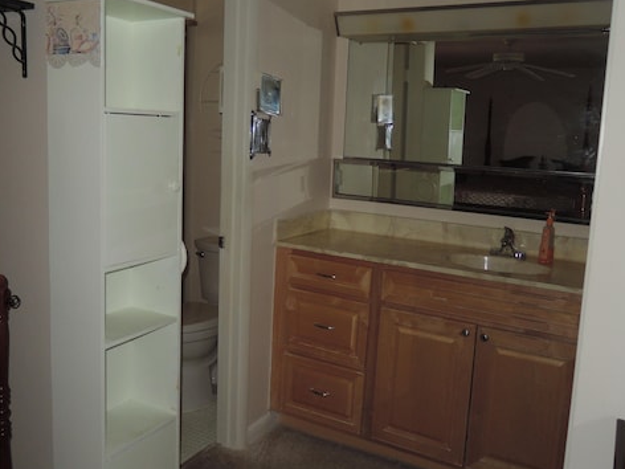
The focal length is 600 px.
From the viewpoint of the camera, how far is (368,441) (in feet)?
8.96

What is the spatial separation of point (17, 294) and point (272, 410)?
4.64 ft

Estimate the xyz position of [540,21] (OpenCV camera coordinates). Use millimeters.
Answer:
(985, -918, 2602)

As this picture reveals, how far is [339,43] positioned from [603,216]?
2.10 metres

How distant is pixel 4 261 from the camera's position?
194 centimetres

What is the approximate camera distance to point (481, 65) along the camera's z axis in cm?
281

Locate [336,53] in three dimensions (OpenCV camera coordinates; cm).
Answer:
(13, -94, 312)

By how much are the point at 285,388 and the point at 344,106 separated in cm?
146

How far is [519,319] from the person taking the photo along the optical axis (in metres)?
2.33

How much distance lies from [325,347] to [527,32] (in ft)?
5.49

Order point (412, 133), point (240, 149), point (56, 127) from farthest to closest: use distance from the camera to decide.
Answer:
point (412, 133) → point (240, 149) → point (56, 127)

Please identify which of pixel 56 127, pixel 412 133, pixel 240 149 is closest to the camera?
pixel 56 127

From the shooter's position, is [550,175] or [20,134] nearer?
[20,134]

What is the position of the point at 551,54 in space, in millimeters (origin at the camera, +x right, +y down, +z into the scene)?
(1052, -791, 2662)

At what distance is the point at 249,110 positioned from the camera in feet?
8.09

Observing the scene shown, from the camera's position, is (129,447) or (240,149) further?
(240,149)

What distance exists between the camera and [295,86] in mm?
2786

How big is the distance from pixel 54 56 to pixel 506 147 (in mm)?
2004

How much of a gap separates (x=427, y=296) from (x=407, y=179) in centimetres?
77

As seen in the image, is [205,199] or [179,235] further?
[205,199]

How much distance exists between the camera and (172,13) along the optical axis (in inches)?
65.4

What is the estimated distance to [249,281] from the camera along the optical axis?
2625 mm

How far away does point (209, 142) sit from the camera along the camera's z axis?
3.51 meters
